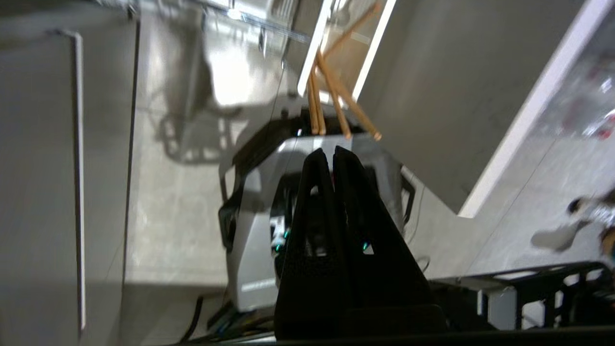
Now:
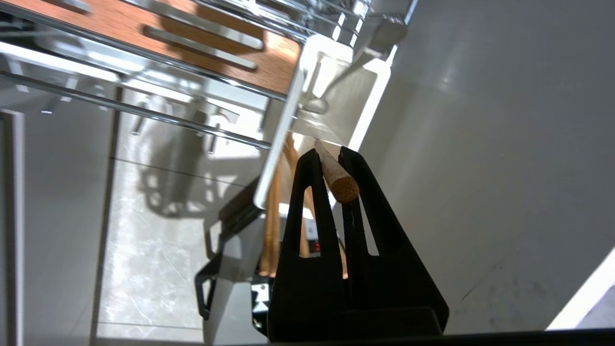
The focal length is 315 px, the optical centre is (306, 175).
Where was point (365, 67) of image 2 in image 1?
out of view
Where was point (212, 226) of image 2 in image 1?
[226, 172]
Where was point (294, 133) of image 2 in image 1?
[328, 28]
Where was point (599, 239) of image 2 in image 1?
[554, 24]
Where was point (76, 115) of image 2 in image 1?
[111, 51]
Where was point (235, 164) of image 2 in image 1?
[246, 111]
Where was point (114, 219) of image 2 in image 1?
[135, 167]
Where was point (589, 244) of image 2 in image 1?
[548, 30]
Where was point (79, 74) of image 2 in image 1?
out of view
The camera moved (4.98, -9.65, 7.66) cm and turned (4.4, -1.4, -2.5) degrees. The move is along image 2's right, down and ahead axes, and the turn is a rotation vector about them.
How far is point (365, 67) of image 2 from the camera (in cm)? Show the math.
Match in image 1: out of view, so can't triangulate
Depth by eye ≈ 25.4 cm
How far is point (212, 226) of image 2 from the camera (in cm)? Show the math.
Match in image 1: (226, 172)
Lens distortion: small
Corrected for the turn = (226, 172) rotated by (-4.4, 1.4, 2.5) degrees = (234, 193)
Disparity in y = 193 - 226 = -33 px
Pixels from centre = 193 - 175 = 18 px
Depth = (focal length × move down - pixels from centre × move ahead) / disparity = (315 × (-9.65) - 18 × 7.66) / (-33) = (-3039.75 - 137.88) / (-33) = -3177.63 / (-33) = 96.3 cm
